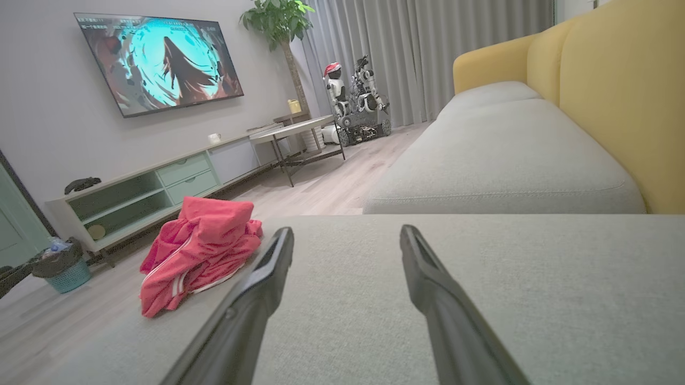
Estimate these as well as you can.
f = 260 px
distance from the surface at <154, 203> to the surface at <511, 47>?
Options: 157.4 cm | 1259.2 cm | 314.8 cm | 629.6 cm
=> 314.8 cm
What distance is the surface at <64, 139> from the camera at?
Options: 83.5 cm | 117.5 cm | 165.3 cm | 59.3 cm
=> 165.3 cm
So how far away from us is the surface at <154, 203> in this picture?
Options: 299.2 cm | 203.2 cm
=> 203.2 cm
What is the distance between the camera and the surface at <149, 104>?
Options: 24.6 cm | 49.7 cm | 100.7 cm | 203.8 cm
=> 203.8 cm
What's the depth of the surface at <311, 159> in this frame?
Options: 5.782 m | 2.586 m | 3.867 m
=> 2.586 m
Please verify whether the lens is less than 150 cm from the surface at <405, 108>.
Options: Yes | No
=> No
